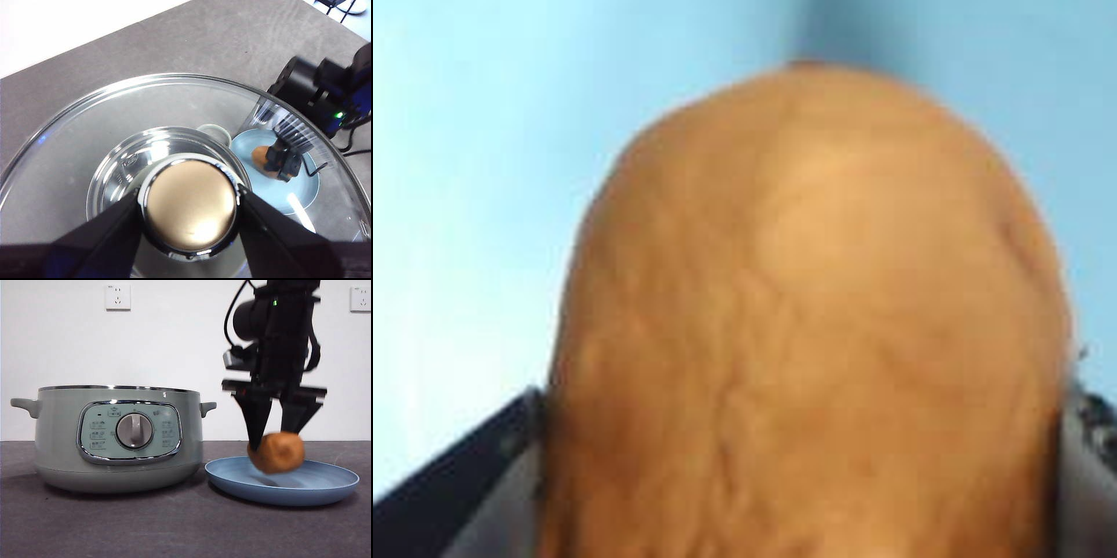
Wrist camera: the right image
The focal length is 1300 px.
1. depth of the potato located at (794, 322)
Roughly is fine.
11 cm, roughly.
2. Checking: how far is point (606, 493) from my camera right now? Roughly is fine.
The depth is 12 cm.
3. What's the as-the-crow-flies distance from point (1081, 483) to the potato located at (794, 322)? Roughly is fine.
I get 3 cm.
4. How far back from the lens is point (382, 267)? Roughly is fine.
It's 18 cm away.
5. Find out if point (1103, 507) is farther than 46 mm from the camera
yes
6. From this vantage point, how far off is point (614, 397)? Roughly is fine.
I'd say 12 cm.
